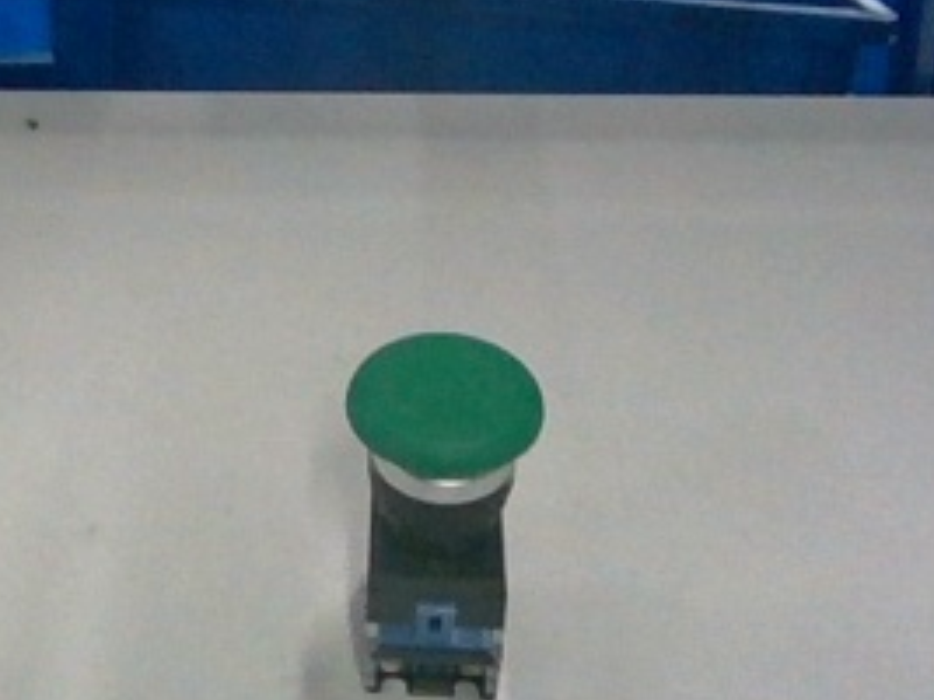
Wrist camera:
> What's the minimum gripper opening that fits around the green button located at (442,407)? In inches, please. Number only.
1.5
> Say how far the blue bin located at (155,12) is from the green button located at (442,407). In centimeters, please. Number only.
54.3
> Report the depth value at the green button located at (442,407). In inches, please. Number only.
10.9
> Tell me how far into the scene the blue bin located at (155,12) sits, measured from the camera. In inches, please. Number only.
30.9
